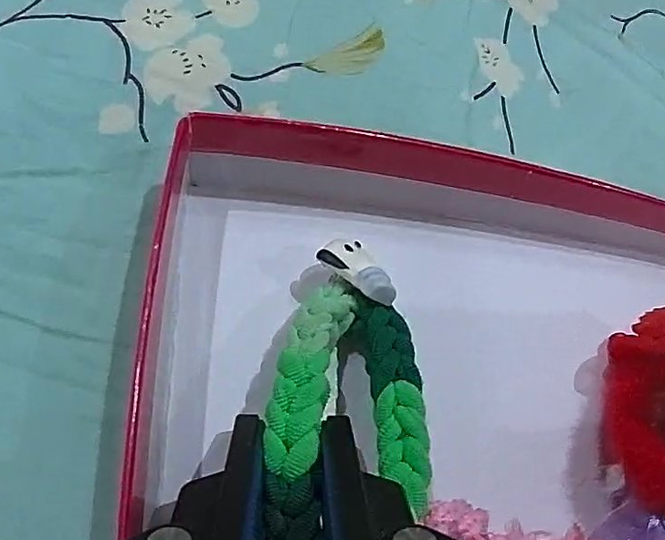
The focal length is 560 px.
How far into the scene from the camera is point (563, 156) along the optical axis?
183 mm

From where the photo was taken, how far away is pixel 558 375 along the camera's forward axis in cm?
15.6

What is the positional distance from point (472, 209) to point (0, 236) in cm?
13.2

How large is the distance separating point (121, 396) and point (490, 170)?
0.378 feet

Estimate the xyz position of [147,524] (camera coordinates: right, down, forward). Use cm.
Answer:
(-4.0, 5.6, 11.1)

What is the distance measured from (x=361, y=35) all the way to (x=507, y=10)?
2.57 inches

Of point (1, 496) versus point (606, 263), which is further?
point (606, 263)

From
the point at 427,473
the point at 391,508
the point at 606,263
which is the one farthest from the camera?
the point at 606,263

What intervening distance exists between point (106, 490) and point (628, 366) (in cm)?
14.3

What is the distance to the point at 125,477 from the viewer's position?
0.316 ft

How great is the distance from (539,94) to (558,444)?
0.120 m

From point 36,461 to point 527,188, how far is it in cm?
15.2

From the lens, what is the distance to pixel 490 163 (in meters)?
0.153

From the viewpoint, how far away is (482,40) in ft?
0.613

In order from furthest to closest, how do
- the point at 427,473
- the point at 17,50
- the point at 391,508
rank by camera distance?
the point at 17,50
the point at 427,473
the point at 391,508

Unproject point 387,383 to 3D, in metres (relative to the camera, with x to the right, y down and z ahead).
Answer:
(0.012, 0.025, 0.124)

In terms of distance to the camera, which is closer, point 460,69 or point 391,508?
point 391,508

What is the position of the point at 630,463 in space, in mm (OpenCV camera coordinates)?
(82, 52, 132)

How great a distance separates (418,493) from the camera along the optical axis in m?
0.108

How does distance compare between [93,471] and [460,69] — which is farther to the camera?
[460,69]

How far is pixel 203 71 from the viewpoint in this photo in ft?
0.510

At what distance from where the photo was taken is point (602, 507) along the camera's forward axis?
14.2 centimetres

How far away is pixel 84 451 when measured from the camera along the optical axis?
116 millimetres
